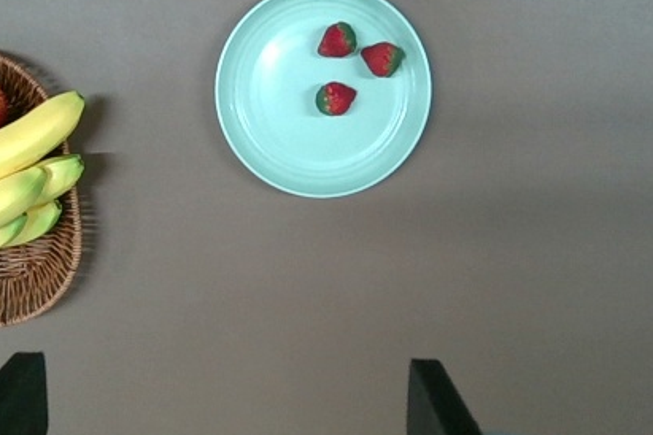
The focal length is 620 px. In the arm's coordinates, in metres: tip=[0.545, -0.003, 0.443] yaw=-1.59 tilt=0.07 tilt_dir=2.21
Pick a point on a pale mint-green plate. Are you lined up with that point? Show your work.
Pale mint-green plate: at (305, 153)
Going straight down, the gripper lands at: (281, 166)
Offset right in the picture ≈ 0.024 m
Offset up in the picture ≈ 0.011 m
Picture right, in the arm's axes = (cos(yaw), sin(yaw)) = (cos(-1.59), sin(-1.59)) = (-0.019, -1.000)
Picture up, in the arm's axes = (-sin(yaw), cos(yaw)) = (1.000, -0.019)
Move = offset right · picture right + offset up · picture up = 0.024 · (-0.019, -1.000) + 0.011 · (1.000, -0.019) = (0.011, -0.024) m
Target = tip + move = (0.545, -0.003) + (0.011, -0.024) = (0.556, -0.027) m
Distance to move = √(0.011² + (-0.024)²) = 0.026 m
Lined up (within 0.02 m)? 0.026 ≥ 0.02, so no
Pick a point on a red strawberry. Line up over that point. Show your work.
Red strawberry: at (334, 97)
Going straight down, the gripper lands at: (281, 166)
Offset right in the picture ≈ 0.051 m
Offset up in the picture ≈ 0.066 m
Picture right, in the arm's axes = (cos(yaw), sin(yaw)) = (cos(-1.59), sin(-1.59)) = (-0.019, -1.000)
Picture up, in the arm's axes = (-sin(yaw), cos(yaw)) = (1.000, -0.019)
Move = offset right · picture right + offset up · picture up = 0.051 · (-0.019, -1.000) + 0.066 · (1.000, -0.019) = (0.065, -0.052) m
Target = tip + move = (0.545, -0.003) + (0.065, -0.052) = (0.610, -0.055) m
Distance to move = √(0.065² + (-0.052)²) = 0.083 m
Lined up already (within 0.02 m)? 0.083 ≥ 0.02, so no
